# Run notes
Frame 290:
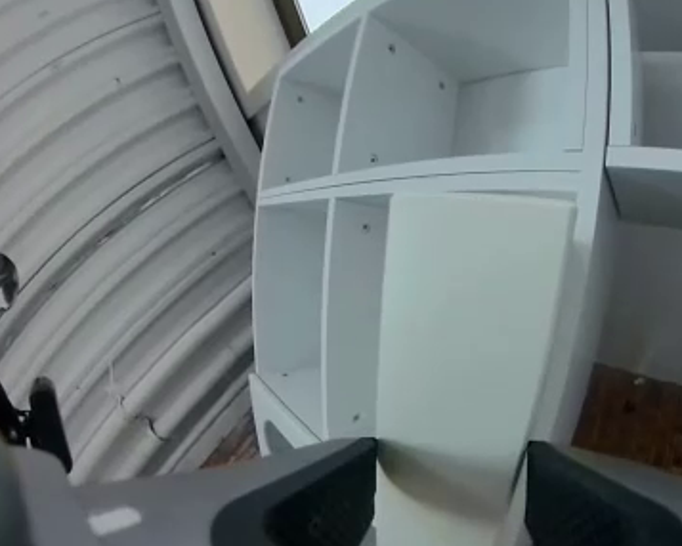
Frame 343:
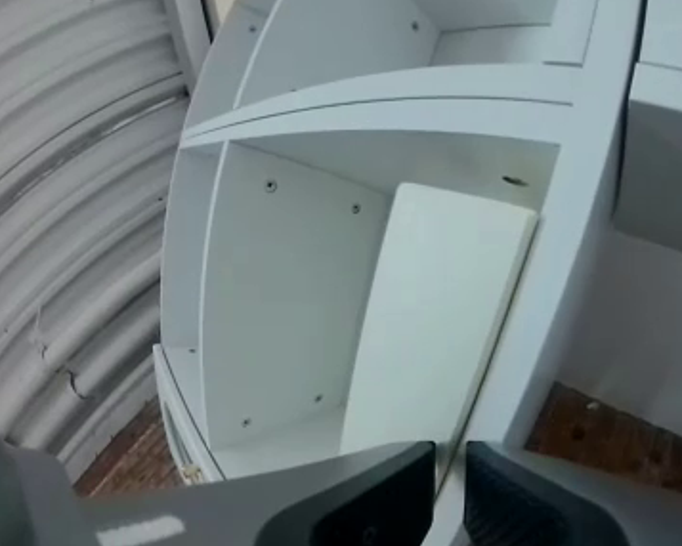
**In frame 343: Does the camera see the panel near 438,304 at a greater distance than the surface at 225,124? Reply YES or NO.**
NO

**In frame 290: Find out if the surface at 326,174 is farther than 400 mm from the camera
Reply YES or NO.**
YES

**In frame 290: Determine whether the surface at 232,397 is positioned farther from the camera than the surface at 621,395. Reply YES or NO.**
YES

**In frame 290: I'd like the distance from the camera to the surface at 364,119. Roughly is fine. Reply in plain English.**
Looking through the camera, the surface at 364,119 is about 391 mm away.

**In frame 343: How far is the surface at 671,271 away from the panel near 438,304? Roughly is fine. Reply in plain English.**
A string stretched from the surface at 671,271 to the panel near 438,304 would measure 589 mm.

